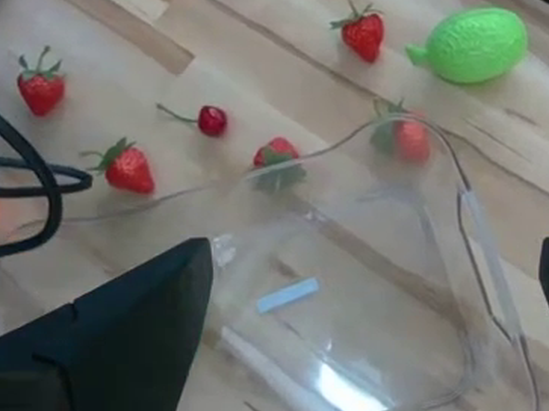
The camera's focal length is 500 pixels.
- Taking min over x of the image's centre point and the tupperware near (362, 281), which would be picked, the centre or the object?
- The centre
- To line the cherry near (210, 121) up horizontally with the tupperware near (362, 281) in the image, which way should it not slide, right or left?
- Left
